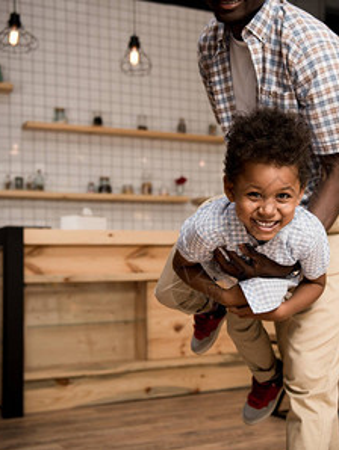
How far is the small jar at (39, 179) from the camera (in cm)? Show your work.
Edges: (38, 168), (38, 190)
Real size ~ 18.4 cm
Size in pixels = 190 - 168 = 22 px
Focal length ~ 640 px
Depth = focal length * real size / size in pixels = 640 * 18.4 / 22 = 535.3 cm
